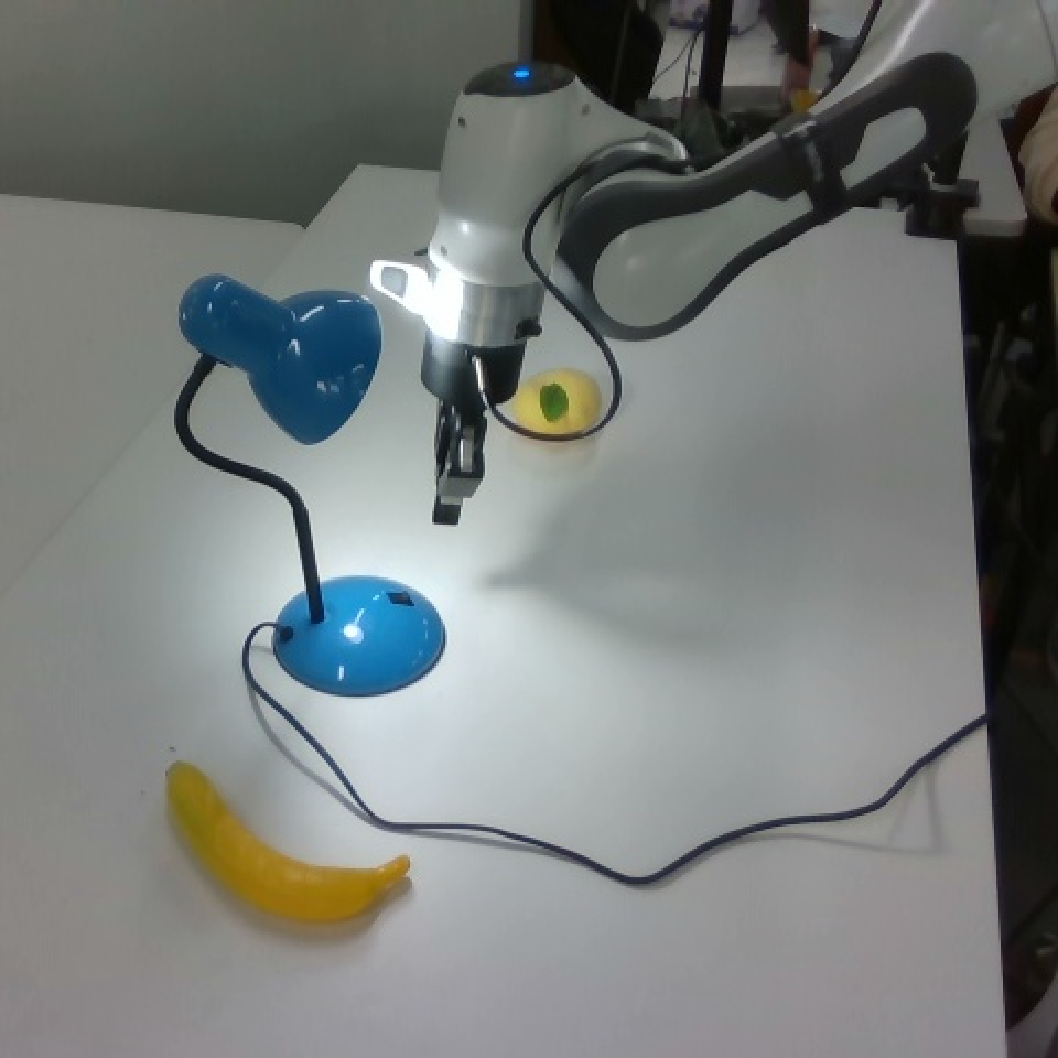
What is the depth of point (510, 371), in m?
0.972
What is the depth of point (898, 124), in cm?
77.8
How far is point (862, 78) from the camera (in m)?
0.783
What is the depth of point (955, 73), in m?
0.770
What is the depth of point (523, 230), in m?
0.893
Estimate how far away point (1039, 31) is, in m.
0.779
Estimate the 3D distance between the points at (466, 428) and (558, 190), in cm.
18.8
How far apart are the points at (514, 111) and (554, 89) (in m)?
0.030
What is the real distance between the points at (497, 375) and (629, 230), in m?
0.187
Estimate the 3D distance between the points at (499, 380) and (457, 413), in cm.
4.2
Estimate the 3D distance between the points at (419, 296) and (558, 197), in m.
0.122
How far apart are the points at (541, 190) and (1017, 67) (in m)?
0.286
